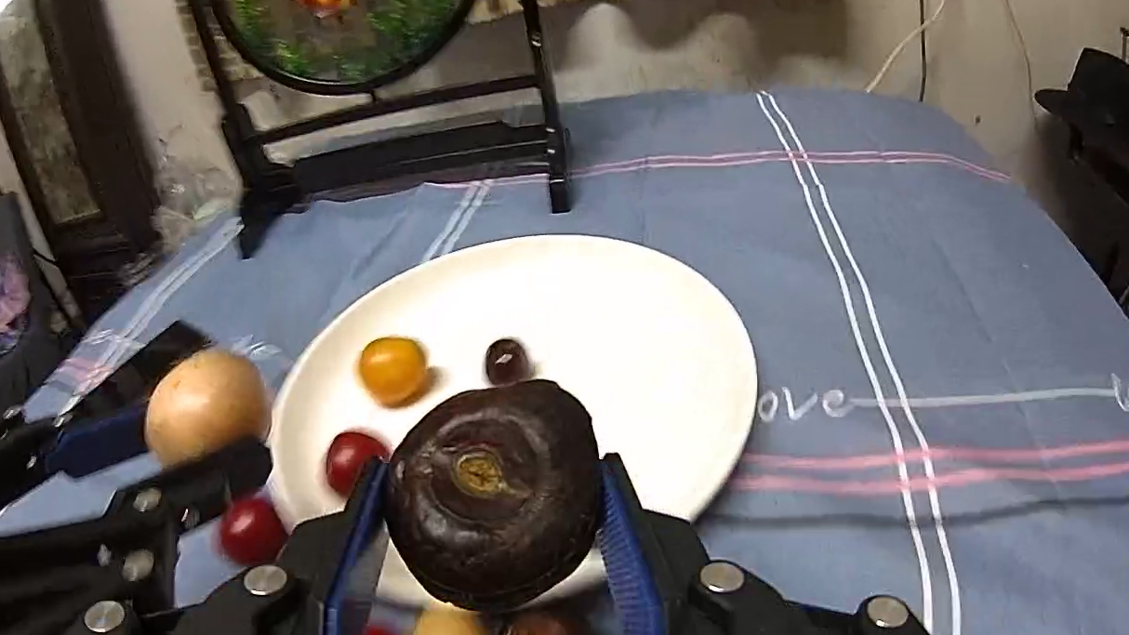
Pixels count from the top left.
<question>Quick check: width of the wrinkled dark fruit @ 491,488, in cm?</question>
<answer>4.1</answer>
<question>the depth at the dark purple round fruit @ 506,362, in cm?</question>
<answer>30.2</answer>
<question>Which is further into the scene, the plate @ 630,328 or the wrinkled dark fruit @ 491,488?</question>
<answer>plate</answer>
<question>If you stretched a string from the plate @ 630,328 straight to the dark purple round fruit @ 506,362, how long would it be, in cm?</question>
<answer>7.9</answer>
